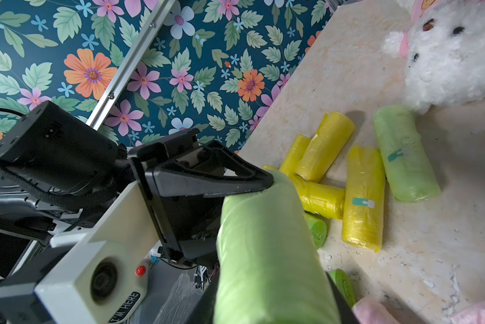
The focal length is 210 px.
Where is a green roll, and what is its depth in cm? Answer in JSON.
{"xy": [410, 175], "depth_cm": 26.4}
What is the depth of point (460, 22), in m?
0.242
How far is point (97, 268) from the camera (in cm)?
10.9
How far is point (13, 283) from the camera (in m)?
0.098
